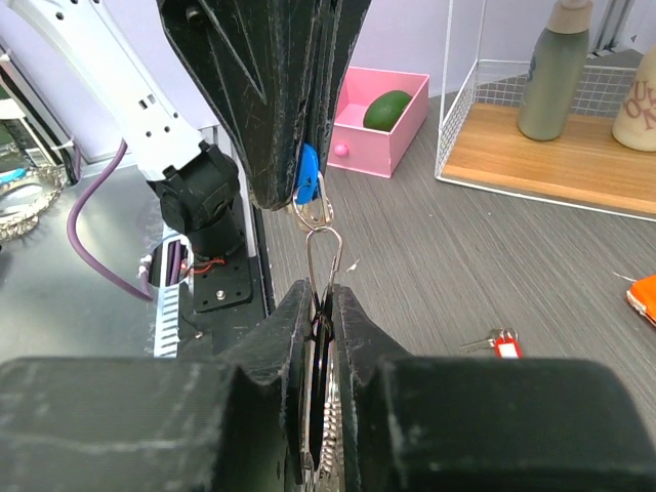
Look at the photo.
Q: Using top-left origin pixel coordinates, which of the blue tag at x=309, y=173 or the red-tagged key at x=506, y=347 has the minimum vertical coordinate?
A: The blue tag
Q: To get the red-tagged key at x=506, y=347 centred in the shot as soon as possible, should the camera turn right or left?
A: Right
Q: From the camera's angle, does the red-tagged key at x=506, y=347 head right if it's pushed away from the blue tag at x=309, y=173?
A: Yes
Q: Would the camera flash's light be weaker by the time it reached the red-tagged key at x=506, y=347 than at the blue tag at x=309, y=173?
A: Yes
